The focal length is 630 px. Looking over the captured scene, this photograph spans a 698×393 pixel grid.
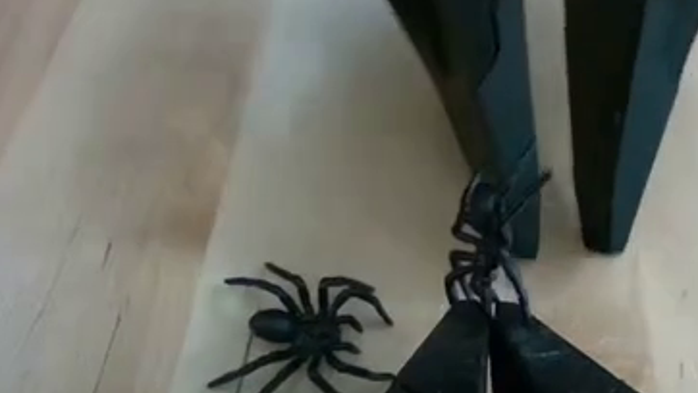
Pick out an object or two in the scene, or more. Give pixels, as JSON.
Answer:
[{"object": "black spider decoration", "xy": [483, 245]}]

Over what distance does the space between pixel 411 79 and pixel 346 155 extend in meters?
0.030

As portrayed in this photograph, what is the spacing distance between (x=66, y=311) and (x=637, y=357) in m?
0.108

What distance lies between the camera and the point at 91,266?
124 mm

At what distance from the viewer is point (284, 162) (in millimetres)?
140

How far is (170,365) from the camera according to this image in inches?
4.48

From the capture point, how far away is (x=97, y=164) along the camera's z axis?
137mm

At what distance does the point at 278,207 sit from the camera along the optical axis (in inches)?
5.27

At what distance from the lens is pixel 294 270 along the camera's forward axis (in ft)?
0.412

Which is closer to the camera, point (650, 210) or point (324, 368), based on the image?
point (324, 368)

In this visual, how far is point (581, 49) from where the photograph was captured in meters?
0.133

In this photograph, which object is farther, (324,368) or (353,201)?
(353,201)

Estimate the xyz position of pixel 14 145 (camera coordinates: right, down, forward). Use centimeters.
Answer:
(-6.7, -1.0, 13.9)

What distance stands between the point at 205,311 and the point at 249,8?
0.275 ft

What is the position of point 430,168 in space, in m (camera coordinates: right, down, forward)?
(0.019, -0.006, 0.142)

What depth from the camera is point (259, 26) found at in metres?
0.164

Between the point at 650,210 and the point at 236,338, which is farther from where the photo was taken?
the point at 650,210

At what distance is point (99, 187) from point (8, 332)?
0.106ft
